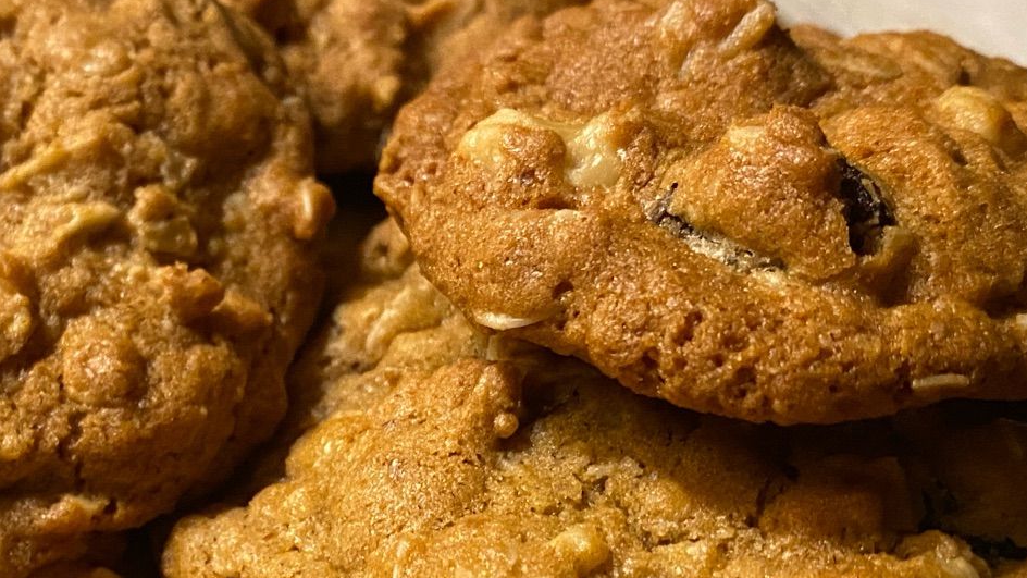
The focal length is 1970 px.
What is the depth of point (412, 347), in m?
0.174
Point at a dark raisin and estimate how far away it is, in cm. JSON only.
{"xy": [704, 236], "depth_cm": 14.9}
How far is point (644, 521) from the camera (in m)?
0.156
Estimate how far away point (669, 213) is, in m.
0.151
